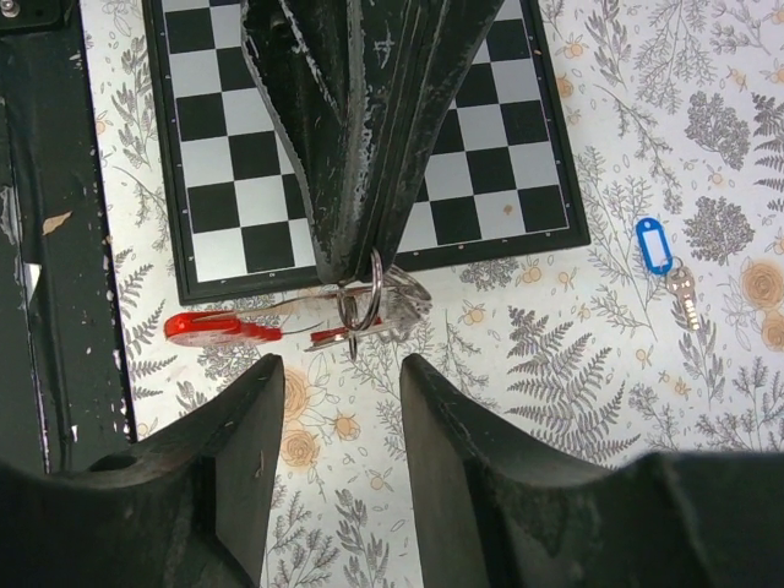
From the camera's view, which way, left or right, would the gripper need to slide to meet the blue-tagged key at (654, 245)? Right
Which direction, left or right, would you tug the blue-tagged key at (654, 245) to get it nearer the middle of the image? Left
